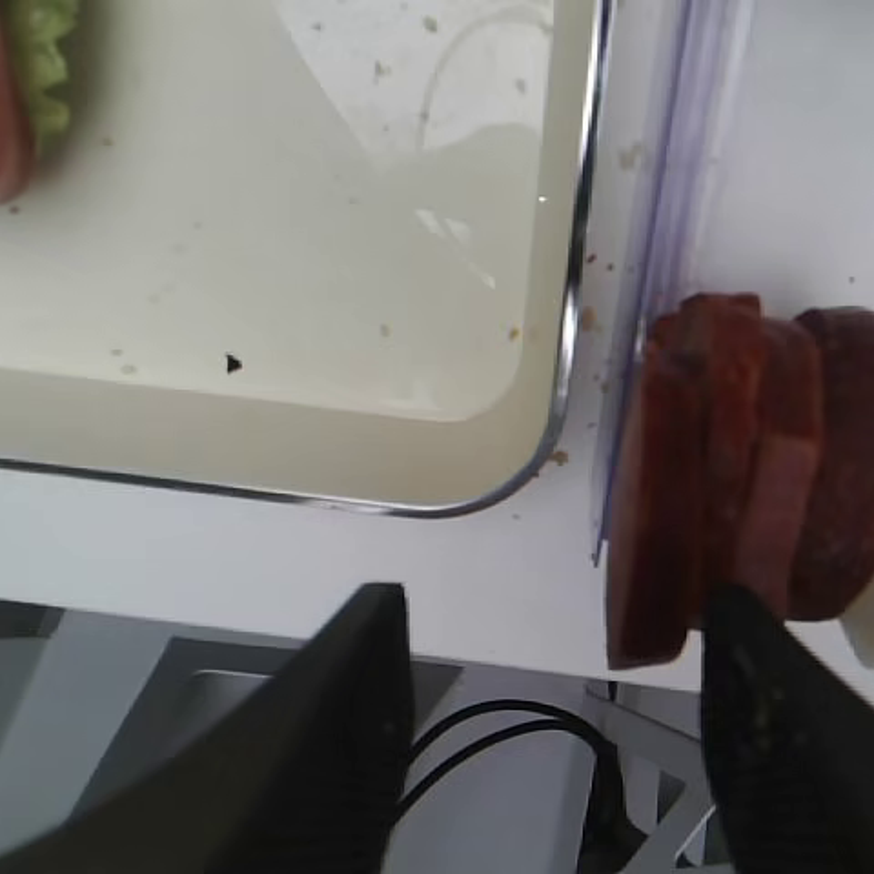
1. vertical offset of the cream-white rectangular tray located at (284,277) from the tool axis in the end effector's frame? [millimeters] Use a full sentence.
The gripper's vertical error to the cream-white rectangular tray located at (284,277), expressed in its own frame, is 31 mm up.
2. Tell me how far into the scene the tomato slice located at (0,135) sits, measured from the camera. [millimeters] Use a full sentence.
The distance between the lens and the tomato slice located at (0,135) is 158 mm.
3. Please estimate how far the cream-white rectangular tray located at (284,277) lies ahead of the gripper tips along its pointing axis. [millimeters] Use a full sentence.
Only counting the approach direction, the cream-white rectangular tray is forward of the fingertip plane by 89 mm.
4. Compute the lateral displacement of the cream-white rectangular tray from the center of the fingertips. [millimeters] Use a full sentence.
Compared with the fingertips, the cream-white rectangular tray sits off to the side by 58 mm to the left.
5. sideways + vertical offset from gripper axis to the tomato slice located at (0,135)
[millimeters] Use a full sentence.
You point straight at the tomato slice located at (0,135) after moving 98 mm to the left and 61 mm up.
